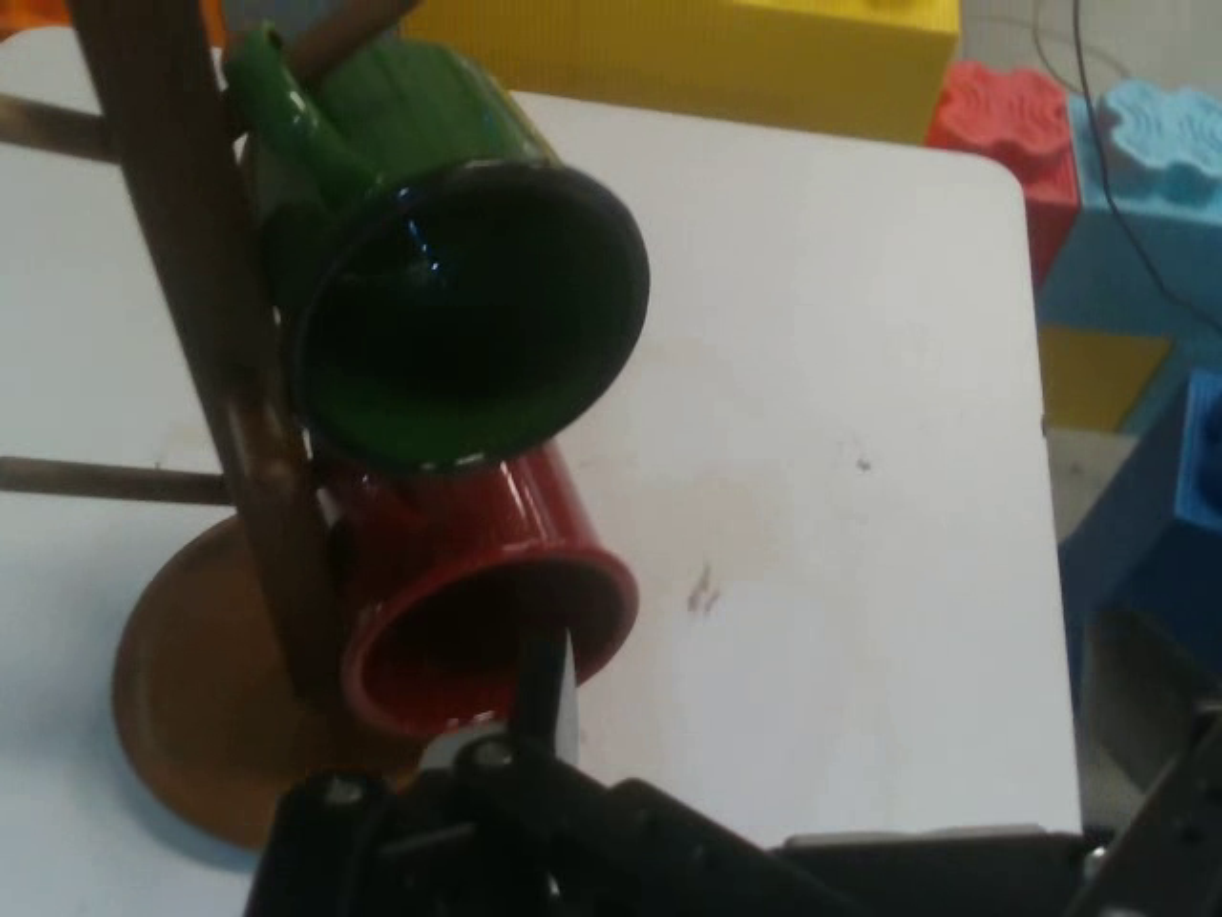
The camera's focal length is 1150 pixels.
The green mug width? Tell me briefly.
Measured across, the green mug comes to 0.078 meters.

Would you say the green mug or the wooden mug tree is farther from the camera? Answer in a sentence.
Of the two, the green mug and the wooden mug tree, the farther is the green mug.

